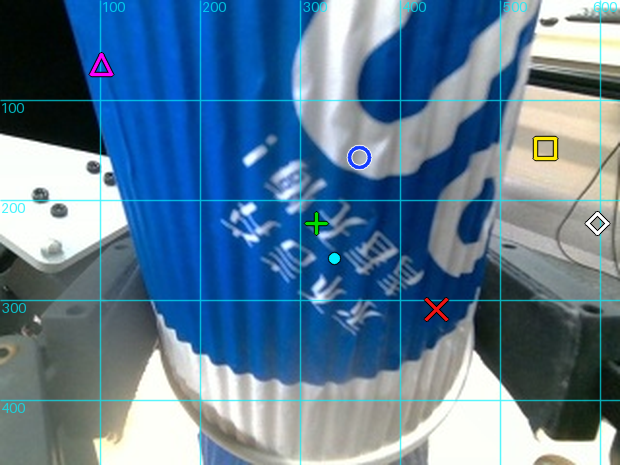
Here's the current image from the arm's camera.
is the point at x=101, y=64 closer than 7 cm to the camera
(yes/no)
Yes.
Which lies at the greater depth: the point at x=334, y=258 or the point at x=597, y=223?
The point at x=597, y=223.
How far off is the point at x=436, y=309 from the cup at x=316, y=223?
2.6 cm.
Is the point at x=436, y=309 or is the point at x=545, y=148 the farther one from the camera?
The point at x=545, y=148.
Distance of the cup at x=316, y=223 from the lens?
5.1 cm.
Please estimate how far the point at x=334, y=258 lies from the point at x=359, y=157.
1.3 cm.
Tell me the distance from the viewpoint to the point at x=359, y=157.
4.8 cm.
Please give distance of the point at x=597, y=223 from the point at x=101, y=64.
176.4 cm.
